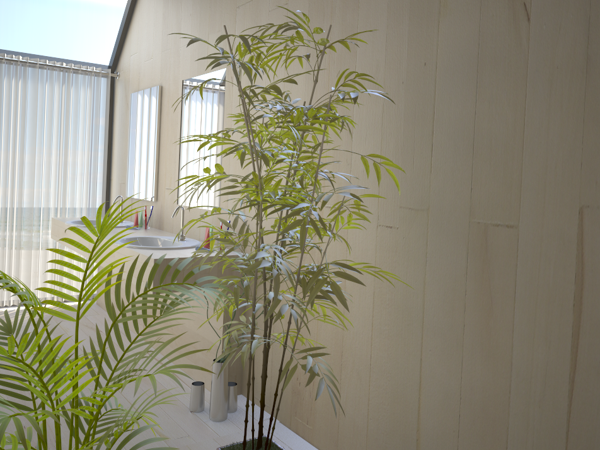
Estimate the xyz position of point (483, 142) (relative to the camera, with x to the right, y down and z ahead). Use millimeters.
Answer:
(600, -270, 1812)

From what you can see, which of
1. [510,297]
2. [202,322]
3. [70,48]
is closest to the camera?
[510,297]

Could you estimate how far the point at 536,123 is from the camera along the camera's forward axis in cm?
166

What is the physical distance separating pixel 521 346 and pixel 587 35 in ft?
3.04

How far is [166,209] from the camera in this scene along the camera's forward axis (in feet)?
13.3

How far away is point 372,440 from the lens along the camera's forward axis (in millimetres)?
2274

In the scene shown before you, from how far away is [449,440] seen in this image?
1956 mm

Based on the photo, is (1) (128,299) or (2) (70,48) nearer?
(1) (128,299)

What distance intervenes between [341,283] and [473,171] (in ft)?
2.70

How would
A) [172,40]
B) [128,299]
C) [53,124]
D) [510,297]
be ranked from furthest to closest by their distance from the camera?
[53,124]
[172,40]
[510,297]
[128,299]

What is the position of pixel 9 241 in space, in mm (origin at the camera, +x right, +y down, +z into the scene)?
(-2417, 131, 4668)

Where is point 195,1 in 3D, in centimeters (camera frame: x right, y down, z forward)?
(-70, -149, 364)

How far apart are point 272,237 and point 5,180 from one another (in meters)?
2.87

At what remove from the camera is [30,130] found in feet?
15.3

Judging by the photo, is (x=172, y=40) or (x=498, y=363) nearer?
(x=498, y=363)

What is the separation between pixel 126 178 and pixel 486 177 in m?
3.66

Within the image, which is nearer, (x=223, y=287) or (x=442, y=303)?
(x=223, y=287)

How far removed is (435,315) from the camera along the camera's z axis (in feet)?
6.54

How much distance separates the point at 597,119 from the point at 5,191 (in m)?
4.46

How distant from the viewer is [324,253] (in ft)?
6.01

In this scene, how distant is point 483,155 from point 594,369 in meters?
0.70

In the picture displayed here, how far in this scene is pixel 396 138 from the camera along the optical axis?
84.0 inches

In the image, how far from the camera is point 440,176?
1.96m
